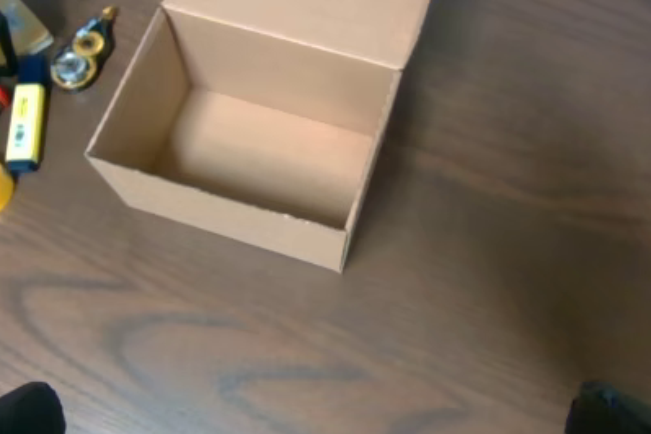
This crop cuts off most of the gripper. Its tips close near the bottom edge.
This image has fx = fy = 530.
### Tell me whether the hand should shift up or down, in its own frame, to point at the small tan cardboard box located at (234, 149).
down

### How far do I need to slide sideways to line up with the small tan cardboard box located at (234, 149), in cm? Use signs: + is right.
-6.8

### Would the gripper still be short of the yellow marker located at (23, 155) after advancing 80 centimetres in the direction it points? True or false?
false

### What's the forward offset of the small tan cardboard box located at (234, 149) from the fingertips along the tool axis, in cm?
38.7

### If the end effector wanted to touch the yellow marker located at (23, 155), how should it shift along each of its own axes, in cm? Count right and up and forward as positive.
[-24.8, -6.0, 36.7]

